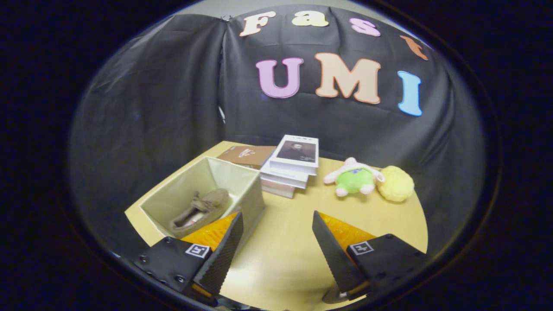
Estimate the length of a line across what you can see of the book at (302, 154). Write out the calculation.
Actual size ≈ 17.0 cm
Edges: (274, 149), (318, 157)
Size in pixels = √((318 - 274)² + (157 - 149)²) = 45 px
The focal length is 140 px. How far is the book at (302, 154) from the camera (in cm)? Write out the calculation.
Distance = focal length × actual size / size in pixels = 140 × 17.0 / 45 = 52.9 cm
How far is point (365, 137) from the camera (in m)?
0.703
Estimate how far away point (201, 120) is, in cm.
81.5
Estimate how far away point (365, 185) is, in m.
0.399
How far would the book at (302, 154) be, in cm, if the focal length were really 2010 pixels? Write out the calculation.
Distance = focal length × actual size / size in pixels = 2010 × 17.0 / 45 = 759.3 cm
